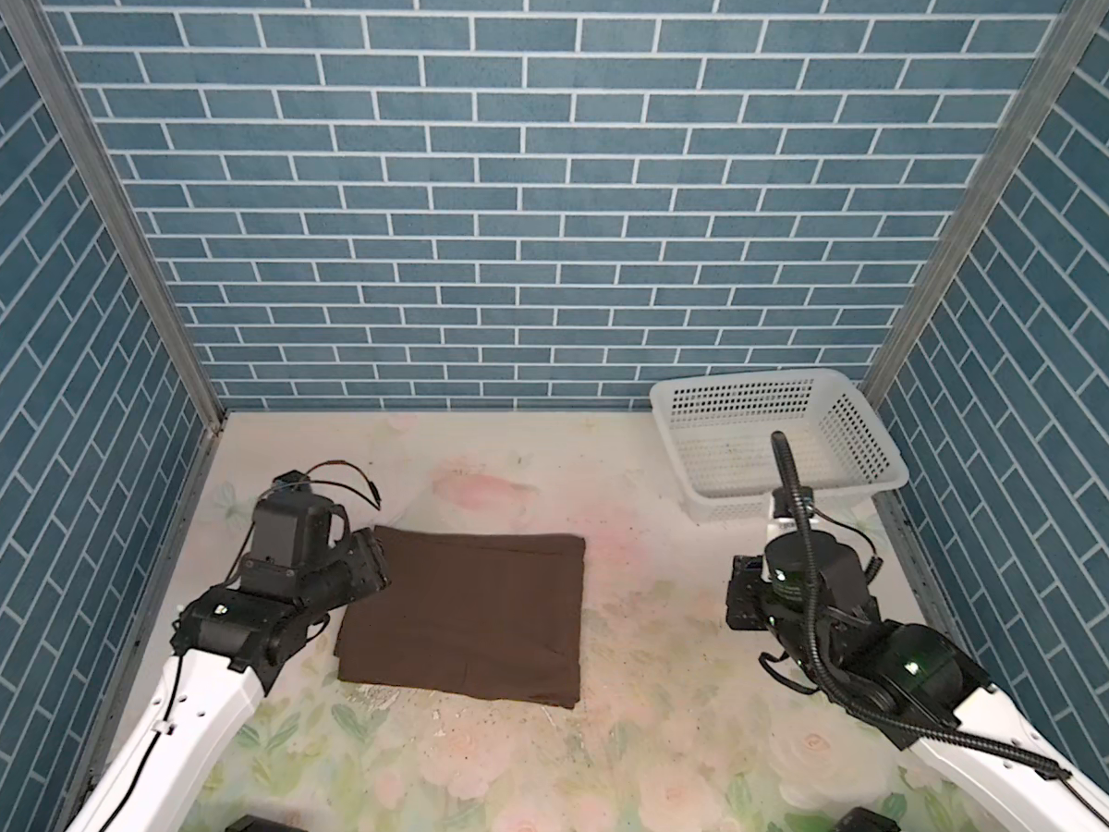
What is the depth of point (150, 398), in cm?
107.2
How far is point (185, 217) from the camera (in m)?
0.977
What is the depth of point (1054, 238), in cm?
83.5
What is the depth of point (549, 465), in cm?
116.0
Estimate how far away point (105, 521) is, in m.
0.935
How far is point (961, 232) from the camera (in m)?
0.977
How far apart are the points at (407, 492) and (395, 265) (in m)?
0.360
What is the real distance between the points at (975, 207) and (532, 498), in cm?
75.8
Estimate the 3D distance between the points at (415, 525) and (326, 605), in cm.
43.9
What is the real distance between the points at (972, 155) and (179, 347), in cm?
120.7
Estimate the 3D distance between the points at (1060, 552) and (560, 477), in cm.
67.5
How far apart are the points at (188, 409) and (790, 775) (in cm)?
109.7
